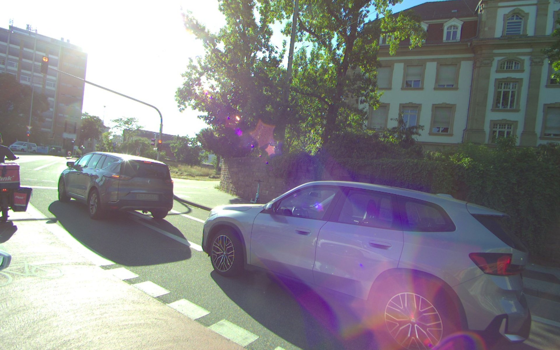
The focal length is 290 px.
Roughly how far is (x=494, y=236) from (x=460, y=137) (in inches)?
1158

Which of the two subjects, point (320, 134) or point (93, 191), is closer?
point (93, 191)

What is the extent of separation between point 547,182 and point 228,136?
15.9 meters

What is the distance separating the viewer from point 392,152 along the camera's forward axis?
11.5m

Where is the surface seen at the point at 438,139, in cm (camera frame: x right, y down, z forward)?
(1540, -407, 2812)

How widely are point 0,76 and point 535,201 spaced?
112 metres

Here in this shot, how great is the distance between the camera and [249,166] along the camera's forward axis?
1666 centimetres

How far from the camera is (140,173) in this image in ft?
23.5

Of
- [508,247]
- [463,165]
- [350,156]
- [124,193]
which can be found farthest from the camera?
[350,156]

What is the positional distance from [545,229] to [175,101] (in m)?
15.5

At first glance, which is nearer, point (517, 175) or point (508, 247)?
point (508, 247)

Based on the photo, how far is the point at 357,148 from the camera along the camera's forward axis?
11480mm

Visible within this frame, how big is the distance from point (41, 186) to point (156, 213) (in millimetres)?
7507

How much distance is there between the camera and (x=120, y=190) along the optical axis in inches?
270

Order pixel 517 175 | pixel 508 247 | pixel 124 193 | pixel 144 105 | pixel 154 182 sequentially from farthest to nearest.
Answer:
1. pixel 144 105
2. pixel 517 175
3. pixel 154 182
4. pixel 124 193
5. pixel 508 247

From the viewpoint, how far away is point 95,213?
276 inches

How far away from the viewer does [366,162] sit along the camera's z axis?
10.6 m

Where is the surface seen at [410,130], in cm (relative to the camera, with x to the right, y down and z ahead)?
(553, -215, 1229)

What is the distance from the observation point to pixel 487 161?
848 cm

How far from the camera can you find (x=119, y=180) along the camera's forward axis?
6.82 m

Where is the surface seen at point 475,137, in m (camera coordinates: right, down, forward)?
(17.71, -3.96, 26.28)

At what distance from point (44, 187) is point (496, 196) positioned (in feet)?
53.5

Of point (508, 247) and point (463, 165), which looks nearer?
point (508, 247)
